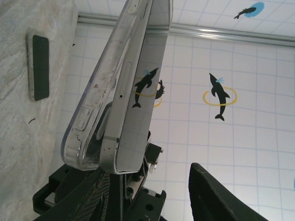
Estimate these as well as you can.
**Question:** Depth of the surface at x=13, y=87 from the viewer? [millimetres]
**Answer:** 350 millimetres

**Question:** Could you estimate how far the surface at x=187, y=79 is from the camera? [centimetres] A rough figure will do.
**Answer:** 70 centimetres

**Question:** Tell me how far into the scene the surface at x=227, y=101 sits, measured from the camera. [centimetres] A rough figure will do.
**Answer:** 70 centimetres

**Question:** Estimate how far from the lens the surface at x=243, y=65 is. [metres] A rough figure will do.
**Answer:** 0.72 metres

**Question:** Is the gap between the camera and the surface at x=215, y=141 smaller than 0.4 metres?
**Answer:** No

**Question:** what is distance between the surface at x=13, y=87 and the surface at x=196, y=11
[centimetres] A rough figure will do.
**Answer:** 60 centimetres

